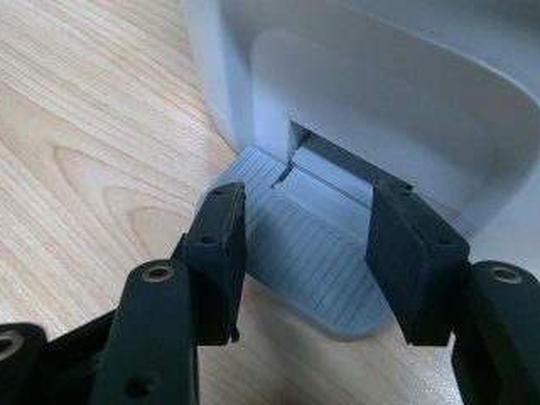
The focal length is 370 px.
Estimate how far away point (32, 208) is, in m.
0.129
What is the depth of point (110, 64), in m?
0.170
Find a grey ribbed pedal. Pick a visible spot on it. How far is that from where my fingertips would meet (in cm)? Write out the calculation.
Where the fingertips would meet: at (306, 223), depth ≈ 11.2 cm
Grey ribbed pedal: at (306, 264), depth ≈ 11.2 cm
Ahead = object depth − fingertip depth = 11.2 − 11.2 = 0.0 cm
Right of the fingertips ≈ 0.0 cm
Down from the fingertips ≈ 1.2 cm
Distance = √(ahead² + right² + down²) = √(0.0² + 0.0² + 1.2²) = 1.2 cm
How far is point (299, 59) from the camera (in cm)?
8.5
